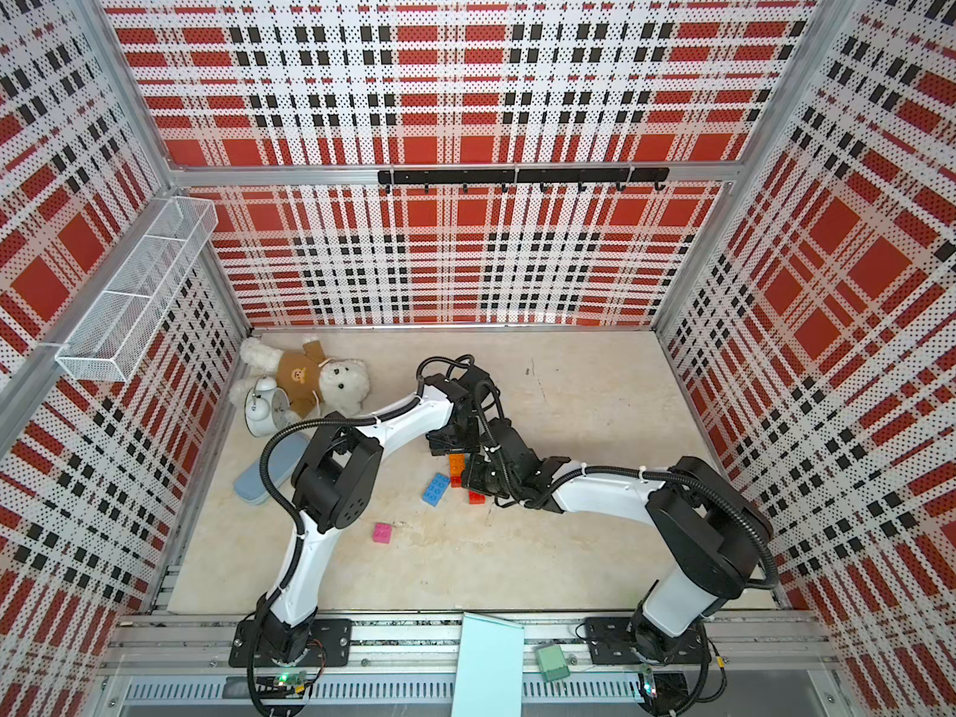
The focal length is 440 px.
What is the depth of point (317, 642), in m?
0.743
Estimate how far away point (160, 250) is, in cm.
85.5
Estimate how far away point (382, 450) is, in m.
0.546
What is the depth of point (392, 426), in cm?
59.4
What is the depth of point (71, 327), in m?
0.649
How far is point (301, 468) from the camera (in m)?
0.573
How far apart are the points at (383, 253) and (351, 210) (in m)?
0.140
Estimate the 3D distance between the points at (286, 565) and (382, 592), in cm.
26.6
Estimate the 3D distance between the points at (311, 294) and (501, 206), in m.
0.554
